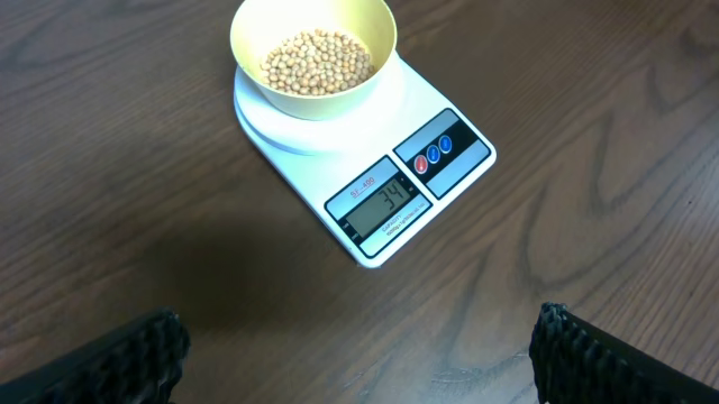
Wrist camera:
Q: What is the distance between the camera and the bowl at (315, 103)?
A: Estimated at 24.7 centimetres.
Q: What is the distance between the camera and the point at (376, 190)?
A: Estimated at 28.2 centimetres.
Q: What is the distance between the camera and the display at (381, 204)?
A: Estimated at 27.9 centimetres.
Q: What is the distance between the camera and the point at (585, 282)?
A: Estimated at 28.1 centimetres.
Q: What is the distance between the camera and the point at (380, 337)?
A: Estimated at 25.9 centimetres.
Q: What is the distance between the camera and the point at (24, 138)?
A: Estimated at 30.9 centimetres.
